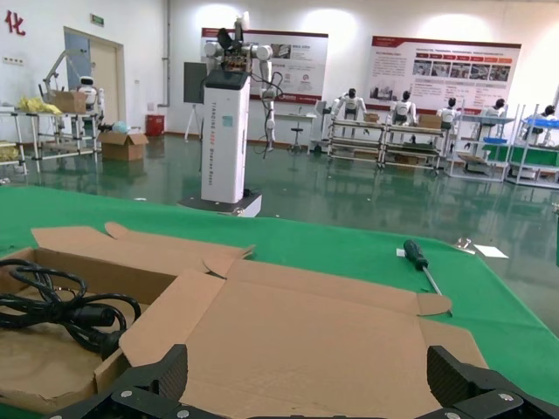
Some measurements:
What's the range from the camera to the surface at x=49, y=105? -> 4.07 m, roughly.
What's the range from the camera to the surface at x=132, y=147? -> 5.08 m, roughly.
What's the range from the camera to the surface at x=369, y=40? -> 5.90 m, roughly.
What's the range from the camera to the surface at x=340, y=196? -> 3.99 m, roughly.
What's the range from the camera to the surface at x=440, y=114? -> 5.77 m, roughly.
